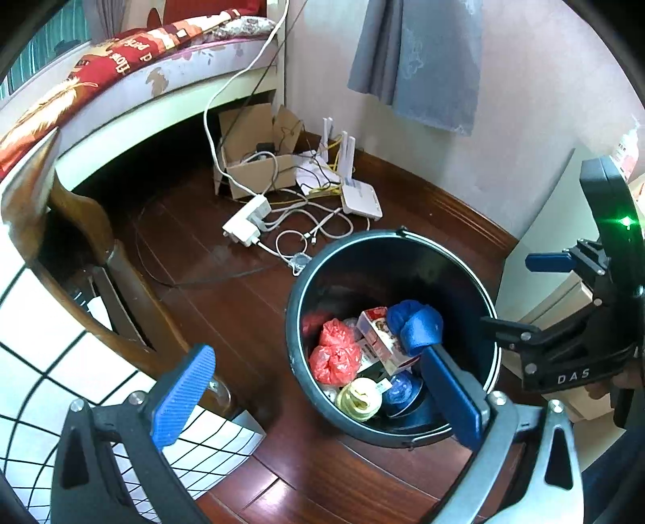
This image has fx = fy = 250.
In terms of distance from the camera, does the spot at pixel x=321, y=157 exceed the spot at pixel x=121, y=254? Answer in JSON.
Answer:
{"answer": true}
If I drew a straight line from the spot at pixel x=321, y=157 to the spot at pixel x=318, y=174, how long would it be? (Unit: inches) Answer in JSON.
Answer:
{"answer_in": 4.3}
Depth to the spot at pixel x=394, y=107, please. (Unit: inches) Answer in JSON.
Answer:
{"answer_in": 16.8}
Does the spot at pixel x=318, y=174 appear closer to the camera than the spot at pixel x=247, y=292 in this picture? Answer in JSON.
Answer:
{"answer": false}
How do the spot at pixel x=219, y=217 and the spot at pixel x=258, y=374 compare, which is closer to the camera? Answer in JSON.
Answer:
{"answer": "spot at pixel x=258, y=374"}
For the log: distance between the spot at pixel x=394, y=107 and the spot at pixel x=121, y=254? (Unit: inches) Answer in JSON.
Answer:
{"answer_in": 28.1}
